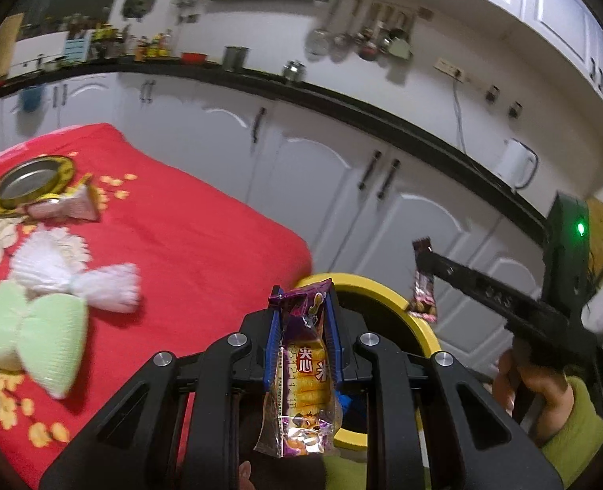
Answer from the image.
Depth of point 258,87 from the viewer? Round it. approximately 67cm
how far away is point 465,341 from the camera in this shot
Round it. approximately 76cm
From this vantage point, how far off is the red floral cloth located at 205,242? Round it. approximately 27cm
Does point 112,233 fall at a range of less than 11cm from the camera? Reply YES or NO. NO
